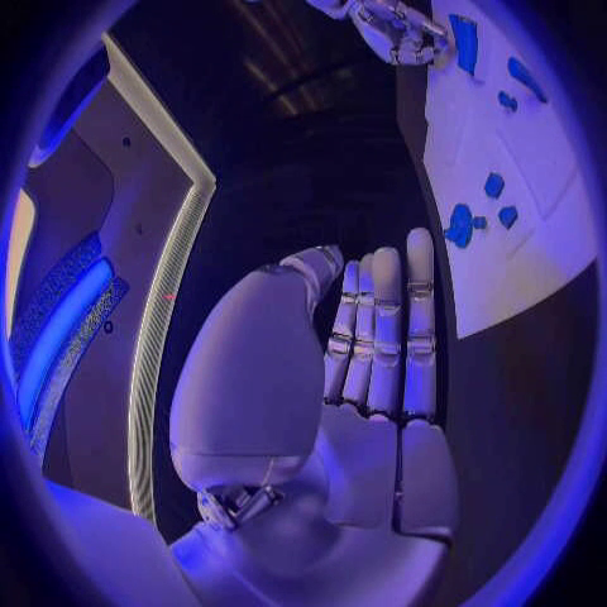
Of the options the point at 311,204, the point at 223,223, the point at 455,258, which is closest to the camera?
the point at 455,258

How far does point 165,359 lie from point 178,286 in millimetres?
535

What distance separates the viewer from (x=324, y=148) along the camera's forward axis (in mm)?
958

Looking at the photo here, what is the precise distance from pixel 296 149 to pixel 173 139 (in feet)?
4.671

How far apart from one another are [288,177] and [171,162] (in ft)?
4.374

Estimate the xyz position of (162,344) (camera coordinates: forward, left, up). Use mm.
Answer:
(1185, 1239, -291)

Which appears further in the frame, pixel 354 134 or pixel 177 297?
pixel 177 297

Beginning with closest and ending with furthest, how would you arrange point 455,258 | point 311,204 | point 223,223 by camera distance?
1. point 455,258
2. point 311,204
3. point 223,223

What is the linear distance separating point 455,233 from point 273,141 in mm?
1490

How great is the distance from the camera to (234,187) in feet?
4.280

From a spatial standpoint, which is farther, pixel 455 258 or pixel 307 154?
pixel 307 154

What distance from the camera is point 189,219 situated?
1.359m

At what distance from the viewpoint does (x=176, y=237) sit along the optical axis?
127.7 centimetres

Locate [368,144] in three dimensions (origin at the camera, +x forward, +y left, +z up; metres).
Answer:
(0.823, -0.378, 0.752)

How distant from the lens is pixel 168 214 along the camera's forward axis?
122.5 cm

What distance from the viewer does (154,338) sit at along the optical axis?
1136 millimetres

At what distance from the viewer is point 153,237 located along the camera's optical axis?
1126mm

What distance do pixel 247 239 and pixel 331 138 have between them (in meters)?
0.790

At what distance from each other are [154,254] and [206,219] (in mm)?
541

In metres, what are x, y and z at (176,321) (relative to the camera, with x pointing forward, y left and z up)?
(1.199, 1.067, -0.126)

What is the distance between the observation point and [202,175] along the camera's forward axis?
146.6 centimetres

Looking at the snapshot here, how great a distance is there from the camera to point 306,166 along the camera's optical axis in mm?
980

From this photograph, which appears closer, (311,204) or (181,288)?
(311,204)
